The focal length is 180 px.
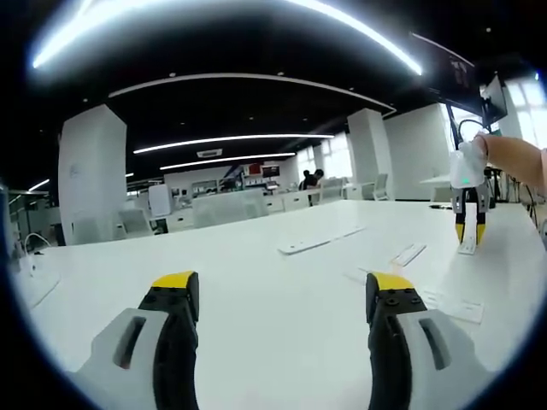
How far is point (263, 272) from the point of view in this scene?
369mm

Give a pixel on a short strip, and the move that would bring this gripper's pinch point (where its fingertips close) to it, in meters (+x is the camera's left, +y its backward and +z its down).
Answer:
(408, 254), offset (-0.271, -0.172, 0.059)

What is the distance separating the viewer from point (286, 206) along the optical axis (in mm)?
2849

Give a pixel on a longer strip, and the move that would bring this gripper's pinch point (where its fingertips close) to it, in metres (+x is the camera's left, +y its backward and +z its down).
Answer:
(319, 240), offset (-0.121, -0.410, 0.065)

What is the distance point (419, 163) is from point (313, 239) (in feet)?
14.765

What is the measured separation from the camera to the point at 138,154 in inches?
146.10

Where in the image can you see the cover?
(467,248)

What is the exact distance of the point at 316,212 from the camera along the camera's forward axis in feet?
3.302

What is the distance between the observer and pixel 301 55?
1896mm

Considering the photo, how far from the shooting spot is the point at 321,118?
161.55 inches

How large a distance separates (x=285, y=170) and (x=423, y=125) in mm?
4126

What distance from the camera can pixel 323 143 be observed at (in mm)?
5416

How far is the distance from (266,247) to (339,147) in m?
5.314

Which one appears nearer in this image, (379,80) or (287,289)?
(287,289)

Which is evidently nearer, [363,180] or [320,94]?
[320,94]

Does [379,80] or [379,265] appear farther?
[379,80]

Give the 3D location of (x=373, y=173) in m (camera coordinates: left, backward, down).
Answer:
(-2.121, -3.724, -0.650)

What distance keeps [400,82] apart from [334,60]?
150.2cm

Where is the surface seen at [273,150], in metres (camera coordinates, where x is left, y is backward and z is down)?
(0.187, -5.308, -1.550)

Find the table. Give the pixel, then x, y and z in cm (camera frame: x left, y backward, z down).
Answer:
(256,290), at (4.2, -29.5, 15.8)

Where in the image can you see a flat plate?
(453, 307)

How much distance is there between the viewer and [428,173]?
321.5 cm
